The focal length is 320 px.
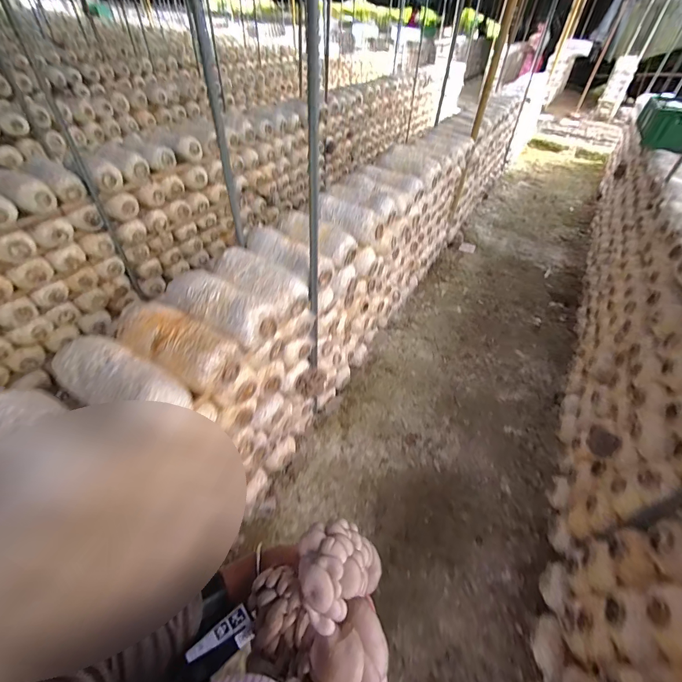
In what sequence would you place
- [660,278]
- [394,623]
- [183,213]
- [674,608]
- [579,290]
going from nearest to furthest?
[674,608] → [394,623] → [660,278] → [183,213] → [579,290]

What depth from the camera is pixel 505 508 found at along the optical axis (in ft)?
4.358

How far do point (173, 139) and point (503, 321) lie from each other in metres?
2.361

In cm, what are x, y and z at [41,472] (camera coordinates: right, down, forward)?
(-51.1, 22.4, 55.3)

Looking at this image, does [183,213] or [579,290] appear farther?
[579,290]

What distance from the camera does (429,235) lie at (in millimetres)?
2123

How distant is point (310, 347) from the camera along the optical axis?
3.776 feet

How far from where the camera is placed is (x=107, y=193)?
147.5 cm

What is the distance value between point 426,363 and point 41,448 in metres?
1.646

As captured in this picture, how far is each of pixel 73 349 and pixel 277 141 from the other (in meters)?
2.130

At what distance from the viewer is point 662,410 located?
94.2 centimetres

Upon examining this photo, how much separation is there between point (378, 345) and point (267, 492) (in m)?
1.012

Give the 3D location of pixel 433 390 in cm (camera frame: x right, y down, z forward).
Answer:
(49.1, 26.3, 171.9)

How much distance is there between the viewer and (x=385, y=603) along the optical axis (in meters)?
1.083

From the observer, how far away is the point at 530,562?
3.891ft

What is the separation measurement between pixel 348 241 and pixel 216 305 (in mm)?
507

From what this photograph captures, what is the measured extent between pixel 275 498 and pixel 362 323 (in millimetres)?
846

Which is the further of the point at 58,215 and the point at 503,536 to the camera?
the point at 58,215

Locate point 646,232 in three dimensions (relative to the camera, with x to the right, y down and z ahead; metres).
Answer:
(1.507, -0.534, 1.593)

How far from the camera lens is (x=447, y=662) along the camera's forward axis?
1.006m

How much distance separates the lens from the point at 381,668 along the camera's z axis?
0.980ft

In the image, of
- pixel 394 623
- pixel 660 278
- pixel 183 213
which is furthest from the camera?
pixel 183 213

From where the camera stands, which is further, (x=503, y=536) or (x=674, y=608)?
(x=503, y=536)
